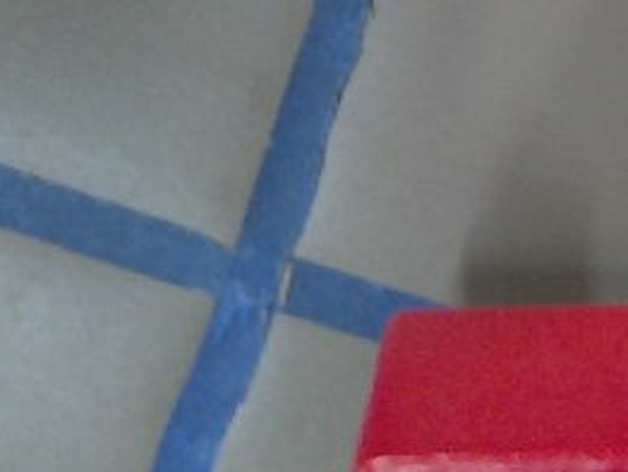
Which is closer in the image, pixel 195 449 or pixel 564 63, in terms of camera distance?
pixel 564 63

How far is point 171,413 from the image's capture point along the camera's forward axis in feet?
0.649

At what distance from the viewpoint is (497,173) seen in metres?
0.179

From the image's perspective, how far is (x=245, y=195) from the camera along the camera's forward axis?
186 millimetres

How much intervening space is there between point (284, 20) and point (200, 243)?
0.130 ft

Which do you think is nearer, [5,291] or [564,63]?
[564,63]

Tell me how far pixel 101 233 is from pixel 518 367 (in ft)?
0.267

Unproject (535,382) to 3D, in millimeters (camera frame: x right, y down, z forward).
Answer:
(27, 18, 134)

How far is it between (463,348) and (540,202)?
43 mm

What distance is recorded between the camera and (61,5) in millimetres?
182

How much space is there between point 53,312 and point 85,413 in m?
0.018

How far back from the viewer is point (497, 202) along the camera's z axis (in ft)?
0.592

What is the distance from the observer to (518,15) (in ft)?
0.563

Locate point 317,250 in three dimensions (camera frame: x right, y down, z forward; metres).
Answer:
(0.001, 0.002, 0.187)

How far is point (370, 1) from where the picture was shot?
174 millimetres

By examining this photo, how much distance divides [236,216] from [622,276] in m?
0.065

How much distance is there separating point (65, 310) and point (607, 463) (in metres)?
0.108

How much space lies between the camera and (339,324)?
189mm

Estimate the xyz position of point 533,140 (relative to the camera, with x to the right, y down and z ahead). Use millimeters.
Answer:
(35, -15, 177)

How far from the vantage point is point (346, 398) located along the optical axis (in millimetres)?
193

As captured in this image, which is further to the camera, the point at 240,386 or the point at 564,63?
the point at 240,386
